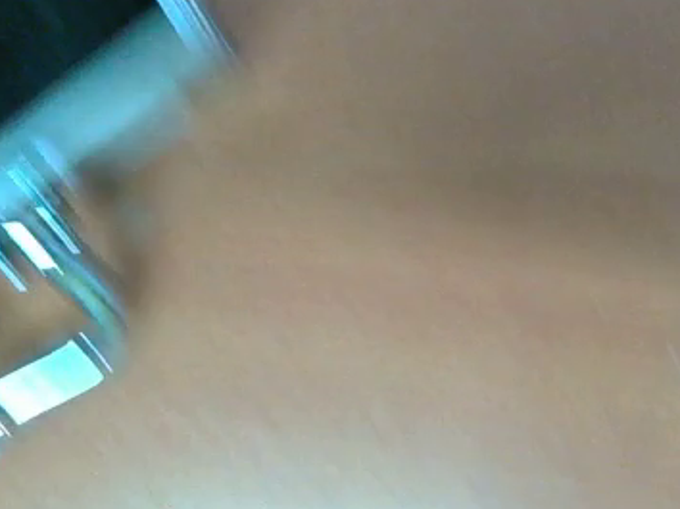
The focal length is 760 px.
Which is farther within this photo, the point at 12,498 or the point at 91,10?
the point at 12,498

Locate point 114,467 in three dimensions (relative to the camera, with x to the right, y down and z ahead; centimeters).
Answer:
(-5.6, 5.3, 18.7)

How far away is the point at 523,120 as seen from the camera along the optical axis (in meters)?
0.17

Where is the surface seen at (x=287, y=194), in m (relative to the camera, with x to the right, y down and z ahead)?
(-0.012, -0.014, 0.178)

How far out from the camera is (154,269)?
7.24 inches

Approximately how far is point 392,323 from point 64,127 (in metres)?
0.08

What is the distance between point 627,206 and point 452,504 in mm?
79

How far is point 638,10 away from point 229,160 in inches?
3.84

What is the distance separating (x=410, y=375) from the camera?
174 mm

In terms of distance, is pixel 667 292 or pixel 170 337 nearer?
pixel 667 292

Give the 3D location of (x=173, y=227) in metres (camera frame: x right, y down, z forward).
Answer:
(-0.040, -0.006, 0.183)

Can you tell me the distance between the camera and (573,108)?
166mm

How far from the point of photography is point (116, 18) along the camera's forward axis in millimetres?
163

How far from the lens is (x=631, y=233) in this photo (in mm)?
164

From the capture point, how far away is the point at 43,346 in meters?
0.19

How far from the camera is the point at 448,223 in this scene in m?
0.17

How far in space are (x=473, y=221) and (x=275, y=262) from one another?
0.05 m

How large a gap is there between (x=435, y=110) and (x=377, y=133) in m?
0.01

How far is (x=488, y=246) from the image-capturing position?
17.0cm
